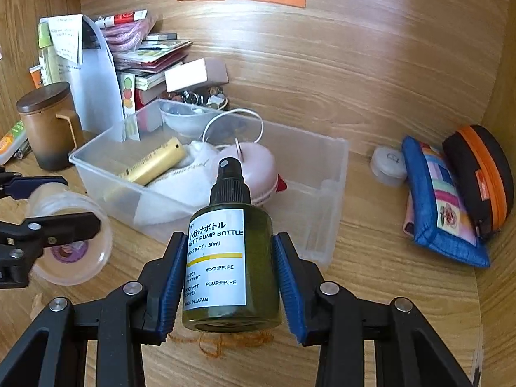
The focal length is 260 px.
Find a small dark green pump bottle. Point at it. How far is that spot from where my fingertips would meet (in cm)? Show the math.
Where the fingertips would meet: at (230, 248), depth ≈ 12.9 cm
Small dark green pump bottle: at (231, 286), depth ≈ 8.6 cm
Ahead = object depth - fingertip depth = 8.6 - 12.9 = -4.3 cm
Right of the fingertips ≈ 0.0 cm
Down from the fingertips ≈ 0.3 cm
Straight-line distance = sqrt(ahead^2 + right^2 + down^2) = sqrt((-4.3)^2 + 0.0^2 + 0.3^2) = 4.3 cm
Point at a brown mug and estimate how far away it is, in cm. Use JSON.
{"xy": [48, 113], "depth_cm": 26.9}
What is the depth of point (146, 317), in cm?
6.7
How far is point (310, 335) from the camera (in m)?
0.062
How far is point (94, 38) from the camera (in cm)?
28.7
